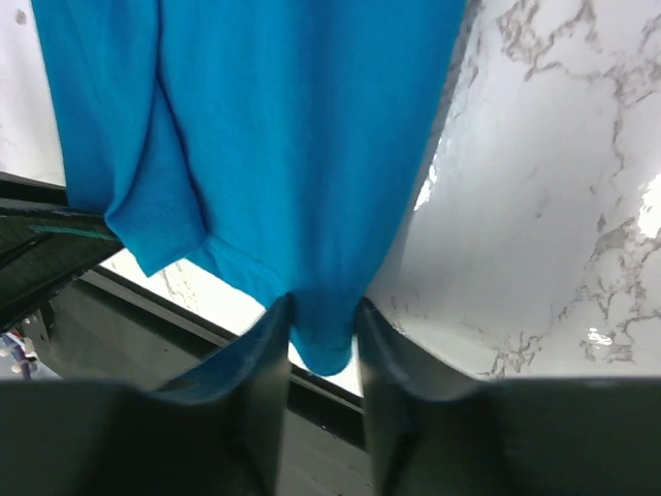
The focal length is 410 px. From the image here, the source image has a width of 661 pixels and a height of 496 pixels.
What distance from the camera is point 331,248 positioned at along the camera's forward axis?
13.8 cm

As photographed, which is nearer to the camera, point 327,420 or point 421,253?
point 421,253

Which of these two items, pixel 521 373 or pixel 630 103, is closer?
pixel 630 103

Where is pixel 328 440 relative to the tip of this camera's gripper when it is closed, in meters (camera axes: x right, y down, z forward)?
(0.002, 0.070, 0.041)

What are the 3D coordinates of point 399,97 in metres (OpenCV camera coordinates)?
(0.019, -0.042, 0.111)

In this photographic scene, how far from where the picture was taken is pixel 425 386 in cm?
7.0

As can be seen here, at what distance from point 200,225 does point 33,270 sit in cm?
7.3

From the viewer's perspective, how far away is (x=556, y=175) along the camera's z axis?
0.103 m

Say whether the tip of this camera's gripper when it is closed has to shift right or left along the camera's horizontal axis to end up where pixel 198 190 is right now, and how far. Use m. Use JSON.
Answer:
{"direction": "left", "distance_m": 0.052}

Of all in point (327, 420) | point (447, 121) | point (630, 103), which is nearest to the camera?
point (630, 103)

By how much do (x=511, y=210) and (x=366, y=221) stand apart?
0.043 metres

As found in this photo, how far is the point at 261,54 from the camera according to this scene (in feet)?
0.415

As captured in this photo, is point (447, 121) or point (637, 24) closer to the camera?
point (637, 24)

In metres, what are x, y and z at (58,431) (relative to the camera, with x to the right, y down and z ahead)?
(-0.021, 0.014, 0.032)

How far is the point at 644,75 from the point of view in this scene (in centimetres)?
8.7

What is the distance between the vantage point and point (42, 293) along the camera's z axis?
0.573ft

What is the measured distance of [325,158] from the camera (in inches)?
5.03

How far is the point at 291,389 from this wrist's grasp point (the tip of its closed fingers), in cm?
6.8

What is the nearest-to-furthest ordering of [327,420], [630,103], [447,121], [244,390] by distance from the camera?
[244,390], [630,103], [447,121], [327,420]

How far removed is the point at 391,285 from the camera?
0.142 m

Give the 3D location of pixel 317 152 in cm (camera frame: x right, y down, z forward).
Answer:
(-0.3, -3.0, 12.7)

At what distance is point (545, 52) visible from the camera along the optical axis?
0.095m

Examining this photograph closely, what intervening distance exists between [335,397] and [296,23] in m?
0.148

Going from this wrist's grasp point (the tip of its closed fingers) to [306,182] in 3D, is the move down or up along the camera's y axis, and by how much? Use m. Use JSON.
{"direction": "up", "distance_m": 0.042}

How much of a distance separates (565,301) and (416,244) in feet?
0.149

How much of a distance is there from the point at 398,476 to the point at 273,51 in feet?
0.376

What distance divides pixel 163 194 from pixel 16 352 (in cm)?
37.1
